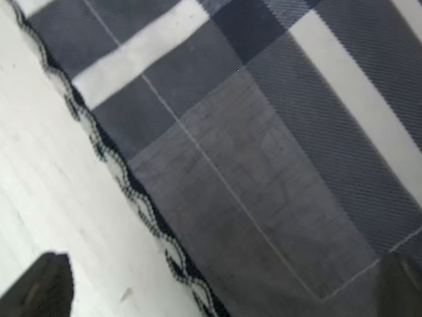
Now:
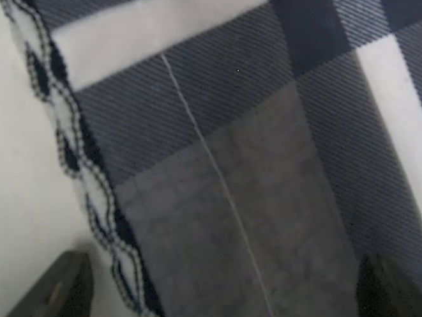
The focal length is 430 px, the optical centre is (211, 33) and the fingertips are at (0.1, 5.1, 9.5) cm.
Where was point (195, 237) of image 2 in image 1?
[186, 183]
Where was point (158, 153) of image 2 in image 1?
[151, 135]
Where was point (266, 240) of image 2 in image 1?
[242, 179]
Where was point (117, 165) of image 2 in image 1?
[126, 148]
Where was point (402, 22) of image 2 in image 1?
out of view
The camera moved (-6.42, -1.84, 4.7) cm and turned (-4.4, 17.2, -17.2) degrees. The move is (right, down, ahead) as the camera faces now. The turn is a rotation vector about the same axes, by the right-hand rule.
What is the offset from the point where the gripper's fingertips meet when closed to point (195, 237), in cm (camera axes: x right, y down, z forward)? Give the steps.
In image 1: (186, 183)
Lens distortion: small
Corrected for the turn = (186, 183) rotated by (4.4, -17.2, 17.2) degrees = (12, 123)
Disparity in x = 12 − 195 = -183 px
Pixels from centre = 12 − 211 = -199 px
Depth = (focal length × move right − pixels from centre × move ahead) ÷ disparity = (430 × (-6.42) − (-199) × 4.7) ÷ (-183) = (-2760.6 − (-935.3)) ÷ (-183) = -1825.3 ÷ (-183) = 10.0 cm
Right of the camera ≈ -0.4 cm
Down from the camera ≈ 4.4 cm
Offset = (right, down, depth) − fingertips = (-0.4, 4.4, 10.0) − (0.1, 5.1, 9.5) = (-0.5, -0.7, 0.5) cm
Between the fingers? maybe
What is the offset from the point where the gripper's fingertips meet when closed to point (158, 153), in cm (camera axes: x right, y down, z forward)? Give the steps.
In image 1: (151, 135)
Lens distortion: small
Corrected for the turn = (151, 135) rotated by (4.4, -17.2, 17.2) degrees = (-13, 65)
Disparity in x = -13 − 158 = -171 px
Pixels from centre = -13 − 211 = -224 px
Depth = (focal length × move right − pixels from centre × move ahead) ÷ disparity = (430 × (-6.42) − (-224) × 4.7) ÷ (-171) = (-2760.6 − (-1052.8)) ÷ (-171) = -1707.8 ÷ (-171) = 10.0 cm
Right of the camera ≈ -1.2 cm
Down from the camera ≈ 2.6 cm
Offset = (right, down, depth) − fingertips = (-1.2, 2.6, 10.0) − (0.1, 5.1, 9.5) = (-1.3, -2.5, 0.5) cm
Between the fingers? no
